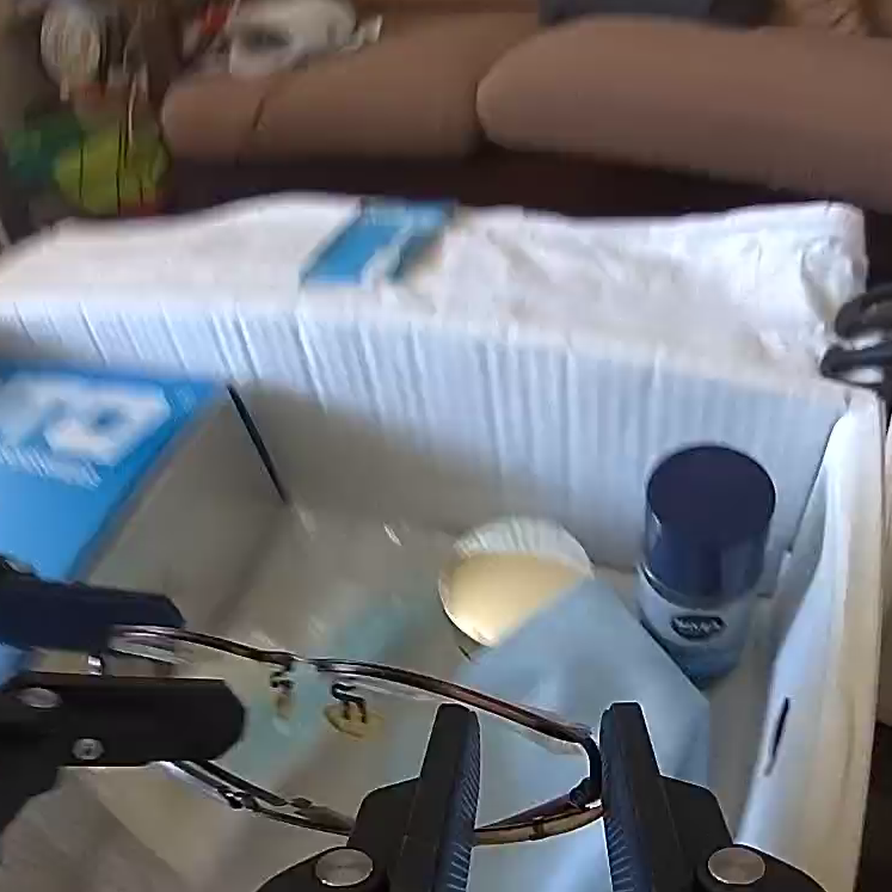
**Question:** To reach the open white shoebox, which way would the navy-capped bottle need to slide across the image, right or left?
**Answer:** left

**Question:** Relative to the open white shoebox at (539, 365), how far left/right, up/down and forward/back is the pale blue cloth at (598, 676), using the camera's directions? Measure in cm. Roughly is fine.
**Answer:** right 2, then down 9, then back 0

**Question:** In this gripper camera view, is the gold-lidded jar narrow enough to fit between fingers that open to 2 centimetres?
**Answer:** No.

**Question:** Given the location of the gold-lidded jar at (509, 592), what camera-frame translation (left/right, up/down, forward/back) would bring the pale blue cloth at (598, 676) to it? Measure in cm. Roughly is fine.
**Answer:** left 3, then up 2, then forward 1

